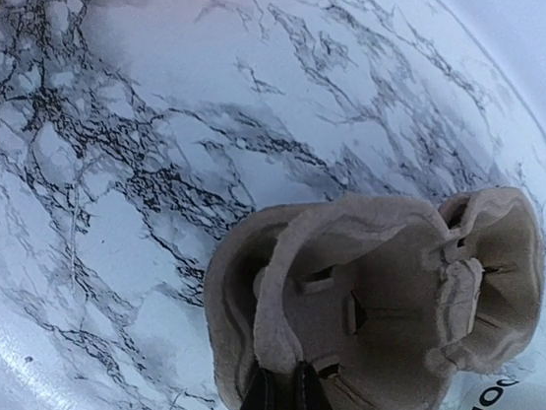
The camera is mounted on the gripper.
the brown pulp cup carrier seen at x=396, y=301 / pixel x=230, y=162 distance - 0.11 m
range to the brown pulp cup carrier seen at x=396, y=301 - 0.15 m
pixel x=488, y=25 distance to camera - 0.27 m
pixel x=168, y=304 depth estimate - 0.17 m
depth reading for pixel x=251, y=43 - 0.20 m
distance camera to pixel x=334, y=353 - 0.15 m
pixel x=33, y=345 z distance from camera - 0.14 m
estimated depth of pixel x=276, y=102 - 0.20 m
